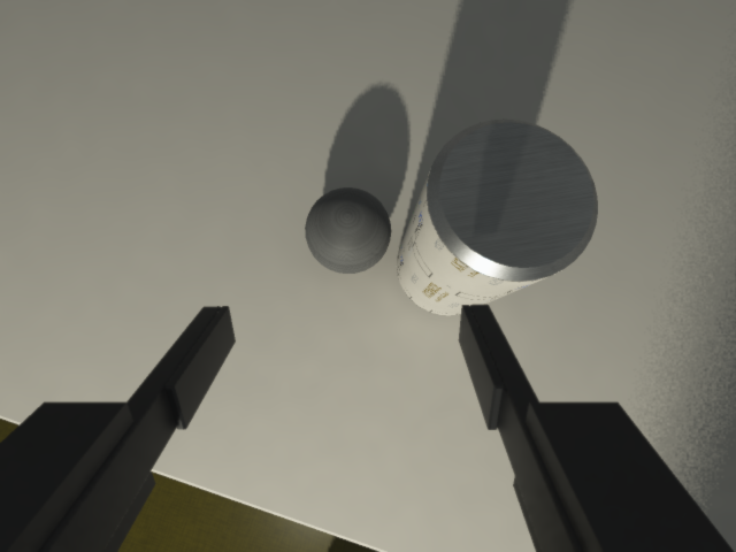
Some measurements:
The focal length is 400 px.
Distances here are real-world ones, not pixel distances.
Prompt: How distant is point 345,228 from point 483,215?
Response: 9.0cm

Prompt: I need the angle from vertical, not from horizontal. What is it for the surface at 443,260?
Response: 0°

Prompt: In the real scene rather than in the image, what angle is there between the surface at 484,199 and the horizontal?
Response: 0°

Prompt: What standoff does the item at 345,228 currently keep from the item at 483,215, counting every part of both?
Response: 0.7cm

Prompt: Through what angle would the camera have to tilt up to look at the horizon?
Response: 78°

